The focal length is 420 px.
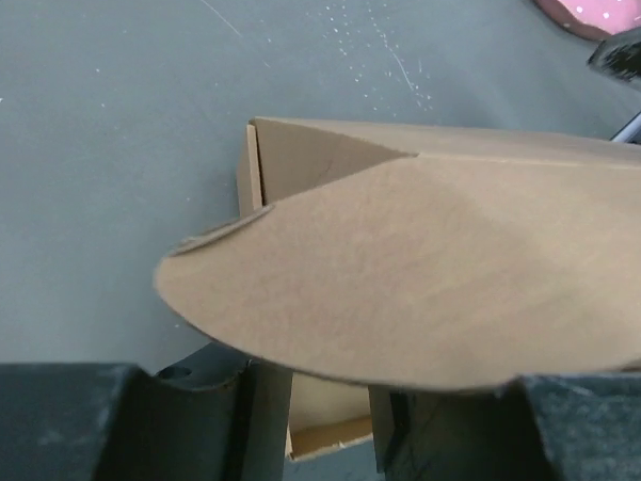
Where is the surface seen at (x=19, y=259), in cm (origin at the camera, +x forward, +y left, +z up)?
(25.0, 18.0, -1.1)

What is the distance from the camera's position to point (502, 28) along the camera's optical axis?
43.3 centimetres

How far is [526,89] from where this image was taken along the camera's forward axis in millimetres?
420

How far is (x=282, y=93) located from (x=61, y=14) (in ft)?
0.541

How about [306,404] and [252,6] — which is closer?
[306,404]

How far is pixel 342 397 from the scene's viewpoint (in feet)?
0.856

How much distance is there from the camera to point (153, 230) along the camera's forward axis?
0.277m

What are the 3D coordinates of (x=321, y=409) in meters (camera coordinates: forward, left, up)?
(0.255, -0.001, -0.103)

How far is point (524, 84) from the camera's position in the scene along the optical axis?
1.378 feet

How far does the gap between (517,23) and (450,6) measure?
0.276ft

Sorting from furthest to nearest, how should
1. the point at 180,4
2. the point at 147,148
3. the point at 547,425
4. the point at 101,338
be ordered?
the point at 180,4, the point at 147,148, the point at 101,338, the point at 547,425

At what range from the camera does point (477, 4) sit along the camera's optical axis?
16.97 inches

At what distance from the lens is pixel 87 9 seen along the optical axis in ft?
0.999

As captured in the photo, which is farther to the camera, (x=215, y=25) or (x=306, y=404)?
(x=215, y=25)

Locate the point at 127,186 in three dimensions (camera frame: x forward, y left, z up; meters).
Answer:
(0.280, 0.129, 0.037)

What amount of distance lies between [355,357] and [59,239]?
10.23 inches

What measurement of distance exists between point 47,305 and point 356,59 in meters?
0.302

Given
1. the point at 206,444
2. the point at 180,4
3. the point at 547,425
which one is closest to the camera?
the point at 547,425

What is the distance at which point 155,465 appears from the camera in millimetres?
37

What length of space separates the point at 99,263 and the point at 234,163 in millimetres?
113

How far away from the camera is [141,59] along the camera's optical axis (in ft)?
1.005

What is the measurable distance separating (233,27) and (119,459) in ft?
1.192
